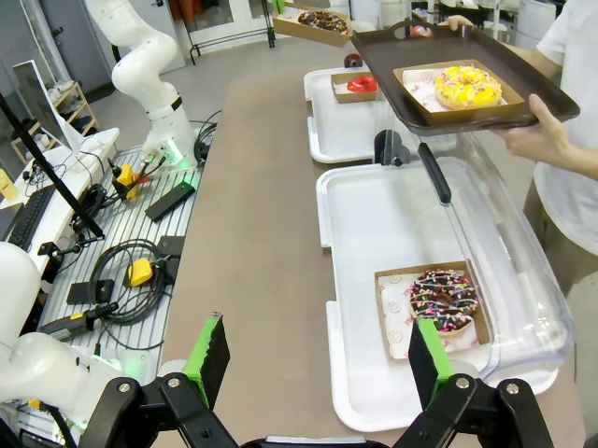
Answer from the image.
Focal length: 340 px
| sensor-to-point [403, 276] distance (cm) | 47.0 |
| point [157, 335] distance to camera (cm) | 65.0 |
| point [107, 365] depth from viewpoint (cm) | 53.8 |
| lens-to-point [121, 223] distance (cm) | 89.4 |
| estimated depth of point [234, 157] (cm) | 75.9 |
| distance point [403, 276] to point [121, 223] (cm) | 79.4 |
